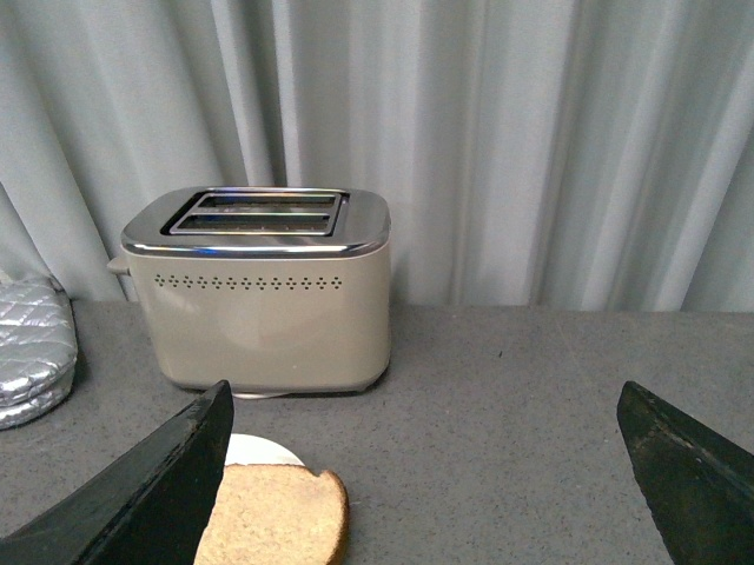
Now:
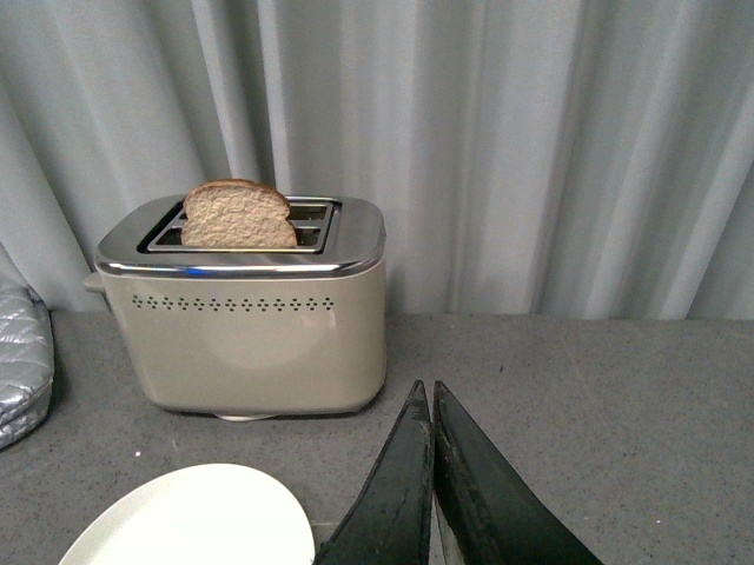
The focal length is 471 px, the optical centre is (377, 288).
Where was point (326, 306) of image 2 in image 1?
[335, 285]
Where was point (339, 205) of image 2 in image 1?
[347, 196]
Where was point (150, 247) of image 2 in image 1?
[172, 230]
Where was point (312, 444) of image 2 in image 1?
[320, 419]
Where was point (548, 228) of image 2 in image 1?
[545, 222]
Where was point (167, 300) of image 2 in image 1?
[188, 279]
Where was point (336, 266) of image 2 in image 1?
[344, 247]
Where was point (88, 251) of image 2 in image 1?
[109, 242]
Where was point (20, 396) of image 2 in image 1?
[47, 371]
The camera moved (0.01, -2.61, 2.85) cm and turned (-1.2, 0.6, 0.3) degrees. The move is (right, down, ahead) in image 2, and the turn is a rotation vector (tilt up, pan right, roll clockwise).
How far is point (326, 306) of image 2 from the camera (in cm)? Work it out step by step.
In image 1: (335, 285)
Lens distortion: small
With the camera's turn undone = (335, 285) rotated by (1.2, -0.6, -0.3) degrees = (330, 275)
Shift in y = 275 - 306 = -31 px
Pixels from centre = 275 - 288 = -13 px
Depth = (focal length · move down - pixels from centre · move ahead) / shift = (471 · (-2.61) - (-13) · 2.85) / (-31) = (-1229.31 - (-37.05)) / (-31) = -1192.26 / (-31) = 38.5 cm
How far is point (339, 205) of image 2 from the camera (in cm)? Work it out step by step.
In image 1: (347, 196)
Lens distortion: small
With the camera's turn undone = (347, 196) rotated by (1.2, -0.6, -0.3) degrees = (341, 186)
Shift in y = 186 - 205 = -19 px
Pixels from centre = 186 - 288 = -102 px
Depth = (focal length · move down - pixels from centre · move ahead) / shift = (471 · (-2.61) - (-102) · 2.85) / (-19) = (-1229.31 - (-290.7)) / (-19) = -938.61 / (-19) = 49.4 cm
